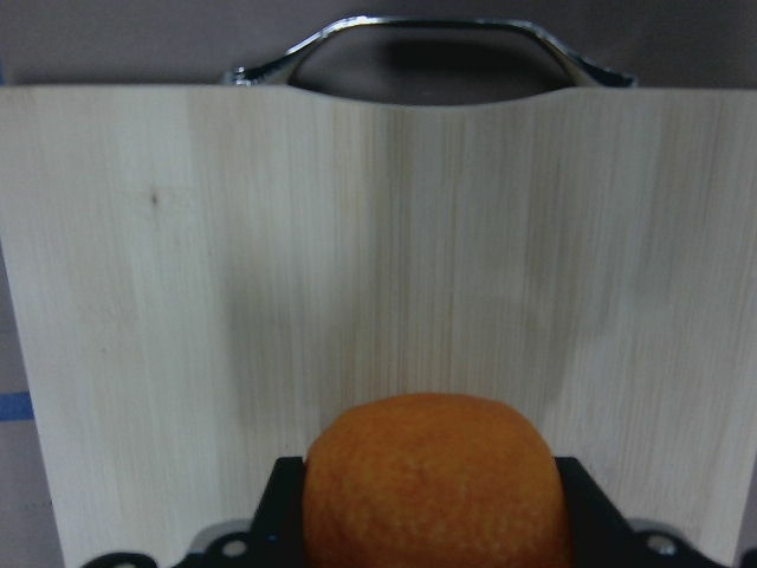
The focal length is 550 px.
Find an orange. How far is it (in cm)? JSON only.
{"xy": [421, 479], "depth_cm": 12.3}
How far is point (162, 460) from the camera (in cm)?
17.8
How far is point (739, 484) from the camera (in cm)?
20.2
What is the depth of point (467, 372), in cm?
17.9
